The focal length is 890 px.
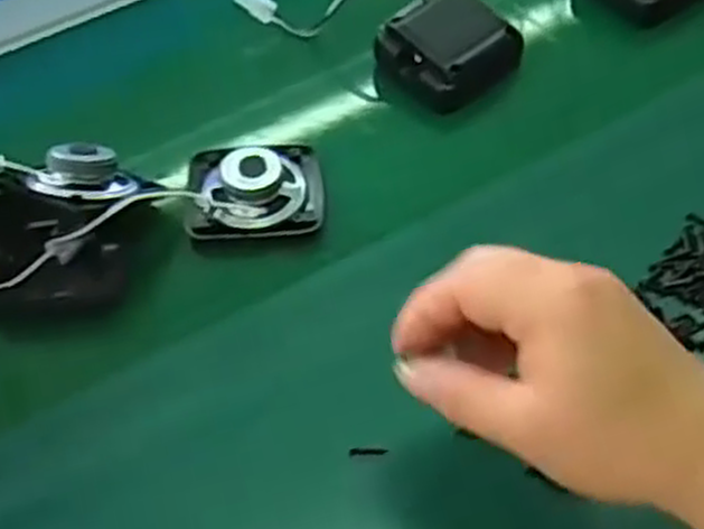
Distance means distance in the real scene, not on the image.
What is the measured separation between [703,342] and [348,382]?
0.171 m

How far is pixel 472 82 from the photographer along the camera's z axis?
1.740 feet

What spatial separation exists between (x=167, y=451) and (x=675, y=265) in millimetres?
268

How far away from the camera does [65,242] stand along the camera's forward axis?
0.458 meters

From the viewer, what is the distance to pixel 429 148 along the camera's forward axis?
20.72 inches

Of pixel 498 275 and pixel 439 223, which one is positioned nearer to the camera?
pixel 498 275

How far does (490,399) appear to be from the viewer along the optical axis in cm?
30.1

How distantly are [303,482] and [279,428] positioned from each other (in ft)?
0.094

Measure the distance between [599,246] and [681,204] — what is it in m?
0.052

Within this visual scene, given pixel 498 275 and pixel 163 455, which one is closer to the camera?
pixel 498 275

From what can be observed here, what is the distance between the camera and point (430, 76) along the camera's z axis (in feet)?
1.722

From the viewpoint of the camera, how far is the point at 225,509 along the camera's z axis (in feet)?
1.356

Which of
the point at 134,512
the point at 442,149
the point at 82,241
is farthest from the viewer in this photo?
the point at 442,149

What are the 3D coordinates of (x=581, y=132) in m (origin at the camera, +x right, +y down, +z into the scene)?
(0.132, -0.075, 0.525)

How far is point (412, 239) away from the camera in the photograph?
0.483 m

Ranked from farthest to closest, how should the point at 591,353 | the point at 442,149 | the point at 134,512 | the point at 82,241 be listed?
the point at 442,149, the point at 82,241, the point at 134,512, the point at 591,353

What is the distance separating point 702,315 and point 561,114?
157mm

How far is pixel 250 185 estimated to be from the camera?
18.44 inches

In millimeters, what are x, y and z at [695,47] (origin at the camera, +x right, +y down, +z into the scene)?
(215, -135, 577)

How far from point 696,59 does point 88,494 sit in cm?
44.0

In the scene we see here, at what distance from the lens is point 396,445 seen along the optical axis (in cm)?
41.5

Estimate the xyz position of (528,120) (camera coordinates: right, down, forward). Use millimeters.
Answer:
(104, -84, 535)

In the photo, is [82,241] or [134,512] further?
[82,241]
